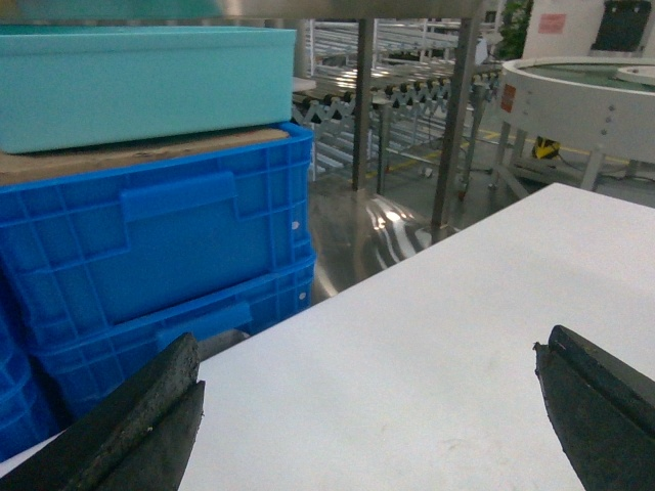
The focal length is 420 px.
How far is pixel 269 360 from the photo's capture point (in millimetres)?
443

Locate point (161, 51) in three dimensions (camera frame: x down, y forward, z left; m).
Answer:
(-0.199, 0.400, 0.171)

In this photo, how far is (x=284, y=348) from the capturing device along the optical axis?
0.461m

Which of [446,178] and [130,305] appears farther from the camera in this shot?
[446,178]

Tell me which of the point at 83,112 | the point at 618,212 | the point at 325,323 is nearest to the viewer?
the point at 83,112

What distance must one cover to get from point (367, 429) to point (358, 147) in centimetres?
121.1

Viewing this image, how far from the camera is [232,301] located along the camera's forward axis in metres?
0.480

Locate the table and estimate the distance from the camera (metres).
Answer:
(430,349), 0.459 metres

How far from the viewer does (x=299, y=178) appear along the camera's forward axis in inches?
18.78

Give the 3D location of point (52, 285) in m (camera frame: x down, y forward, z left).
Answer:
(0.027, 0.365, 0.252)

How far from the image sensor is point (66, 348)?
1.264 feet

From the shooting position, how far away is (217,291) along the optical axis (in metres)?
0.472

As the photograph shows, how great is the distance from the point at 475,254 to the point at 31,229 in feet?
1.829

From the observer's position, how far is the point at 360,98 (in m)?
1.385

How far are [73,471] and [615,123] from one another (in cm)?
187.5

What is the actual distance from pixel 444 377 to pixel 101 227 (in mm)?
356

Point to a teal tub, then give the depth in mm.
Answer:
(144,83), 408 mm

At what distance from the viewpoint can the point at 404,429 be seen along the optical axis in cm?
36.7

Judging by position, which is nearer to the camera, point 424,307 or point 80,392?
point 80,392
